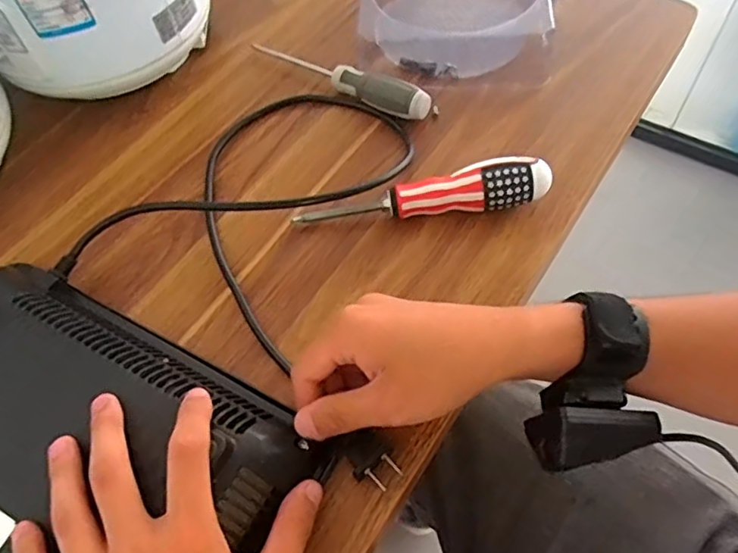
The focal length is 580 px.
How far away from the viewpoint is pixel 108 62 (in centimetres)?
48.3

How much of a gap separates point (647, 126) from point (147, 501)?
4.919 feet

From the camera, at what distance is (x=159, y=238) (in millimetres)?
439

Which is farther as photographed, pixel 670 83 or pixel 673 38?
pixel 670 83

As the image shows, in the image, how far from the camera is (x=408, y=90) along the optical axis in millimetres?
476

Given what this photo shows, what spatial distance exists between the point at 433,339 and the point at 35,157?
398 millimetres

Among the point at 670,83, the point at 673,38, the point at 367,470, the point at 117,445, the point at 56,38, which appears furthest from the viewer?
the point at 670,83

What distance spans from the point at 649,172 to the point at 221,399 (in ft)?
4.452

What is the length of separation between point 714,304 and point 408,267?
185 millimetres

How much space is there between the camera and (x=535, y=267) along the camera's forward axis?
40.2cm

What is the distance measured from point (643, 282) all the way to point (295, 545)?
140.2cm

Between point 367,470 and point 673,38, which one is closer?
point 367,470

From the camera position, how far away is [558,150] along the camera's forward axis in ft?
1.509

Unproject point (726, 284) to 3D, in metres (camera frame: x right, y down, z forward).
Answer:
(0.844, 0.019, 1.373)

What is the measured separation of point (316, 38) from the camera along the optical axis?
55.2 centimetres

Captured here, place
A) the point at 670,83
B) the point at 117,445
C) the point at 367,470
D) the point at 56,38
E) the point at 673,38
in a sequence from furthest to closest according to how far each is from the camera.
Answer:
the point at 670,83 > the point at 673,38 > the point at 56,38 > the point at 367,470 > the point at 117,445

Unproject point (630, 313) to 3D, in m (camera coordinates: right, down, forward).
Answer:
(0.136, 0.020, 0.303)

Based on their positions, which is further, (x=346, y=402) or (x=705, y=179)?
(x=705, y=179)

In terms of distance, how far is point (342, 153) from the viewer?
48.3cm

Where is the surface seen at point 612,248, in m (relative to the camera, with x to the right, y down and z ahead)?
(0.620, -0.072, 1.479)

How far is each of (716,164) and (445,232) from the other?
49.17 inches

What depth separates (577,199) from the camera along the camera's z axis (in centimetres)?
43.4

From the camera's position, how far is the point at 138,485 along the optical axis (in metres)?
0.278
